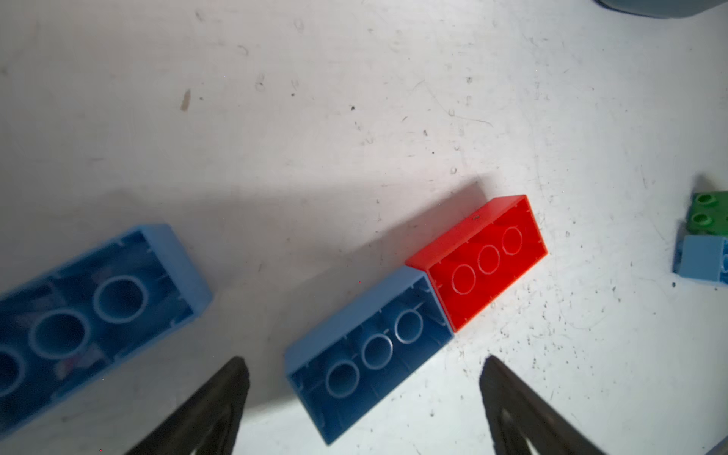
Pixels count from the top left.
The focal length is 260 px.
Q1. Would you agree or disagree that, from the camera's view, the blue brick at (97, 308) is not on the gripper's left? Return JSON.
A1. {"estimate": "disagree"}

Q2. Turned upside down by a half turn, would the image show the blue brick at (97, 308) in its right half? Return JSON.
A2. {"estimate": "yes"}

